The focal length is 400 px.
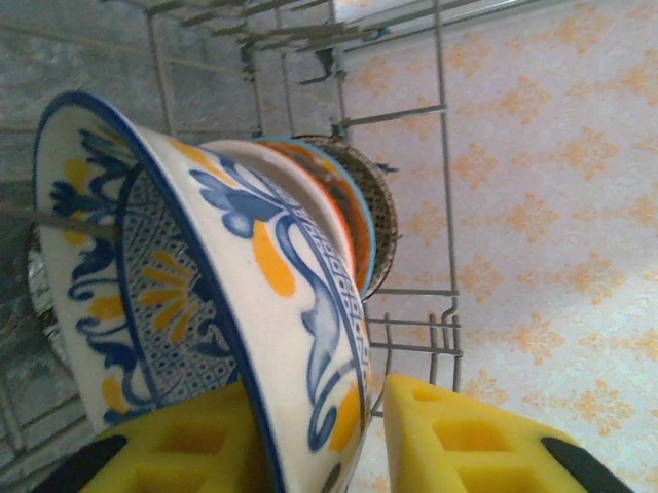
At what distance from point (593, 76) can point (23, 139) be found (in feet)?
1.740

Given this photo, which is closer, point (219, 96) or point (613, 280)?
point (219, 96)

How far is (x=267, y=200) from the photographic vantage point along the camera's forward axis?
0.078m

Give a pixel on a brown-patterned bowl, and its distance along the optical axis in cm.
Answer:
(384, 216), 23.6 cm

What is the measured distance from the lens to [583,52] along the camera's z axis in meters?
0.453

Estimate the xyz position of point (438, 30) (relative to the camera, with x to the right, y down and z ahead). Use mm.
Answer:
(134, -270, 506)

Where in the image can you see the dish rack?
(445,154)

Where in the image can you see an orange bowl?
(338, 199)

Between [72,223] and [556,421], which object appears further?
[556,421]

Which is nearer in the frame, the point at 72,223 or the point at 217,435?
the point at 217,435

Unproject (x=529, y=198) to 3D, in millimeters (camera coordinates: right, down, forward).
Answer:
(234, -53, 476)

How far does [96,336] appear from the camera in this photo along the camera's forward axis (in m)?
0.144

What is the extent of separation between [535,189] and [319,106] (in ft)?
0.897

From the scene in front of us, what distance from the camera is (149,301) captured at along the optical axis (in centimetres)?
14.6

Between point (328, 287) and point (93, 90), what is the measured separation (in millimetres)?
214

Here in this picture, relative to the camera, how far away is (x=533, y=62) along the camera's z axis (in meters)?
0.475

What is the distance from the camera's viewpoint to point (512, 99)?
485 mm

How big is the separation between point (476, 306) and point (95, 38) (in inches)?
18.13

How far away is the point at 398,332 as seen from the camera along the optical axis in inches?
21.35

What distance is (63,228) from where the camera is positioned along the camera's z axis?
13.4 centimetres

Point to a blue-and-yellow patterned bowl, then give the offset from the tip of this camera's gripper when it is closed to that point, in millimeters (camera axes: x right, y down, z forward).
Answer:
[206, 267], offset (-18, -32, -38)
